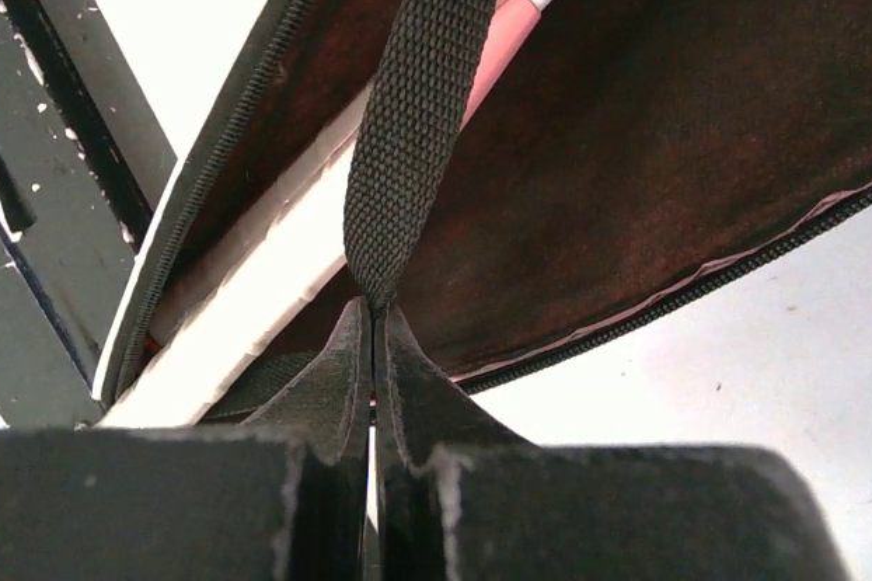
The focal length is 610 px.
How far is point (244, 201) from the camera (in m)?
0.207
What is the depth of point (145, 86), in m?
0.274
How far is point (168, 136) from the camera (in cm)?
27.9
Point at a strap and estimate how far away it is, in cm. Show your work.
Location: (425, 72)
Opposite edges: (372, 88), (463, 115)
Span in the image = sqrt((463 - 372)^2 + (115 - 88)^2) = 95 px
Actual span ≈ 1.9 cm
Distance = focal length * actual span / span in the image = 610 * 1.9 / 95 = 12.2 cm
